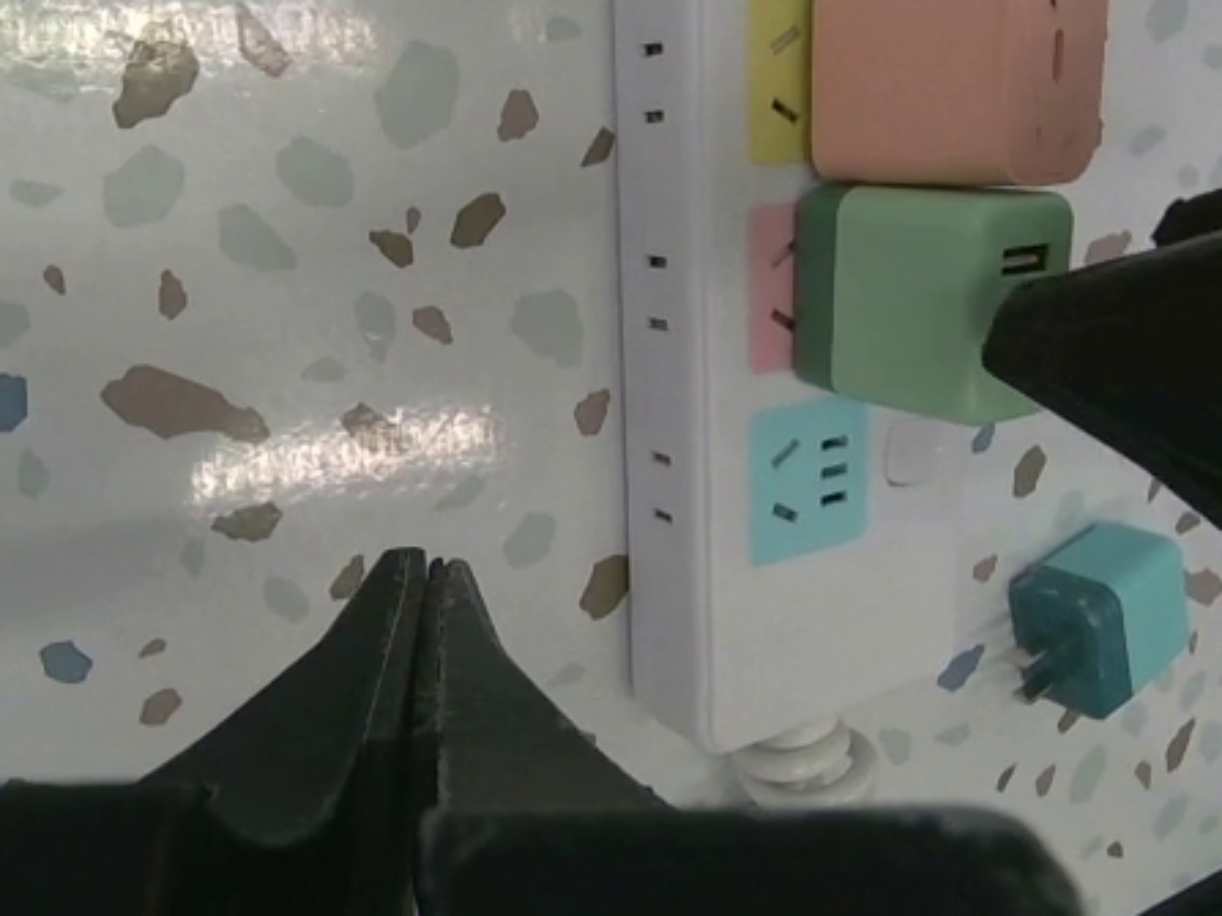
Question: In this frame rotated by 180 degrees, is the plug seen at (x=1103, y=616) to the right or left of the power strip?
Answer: Left

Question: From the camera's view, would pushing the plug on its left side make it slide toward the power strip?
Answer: No

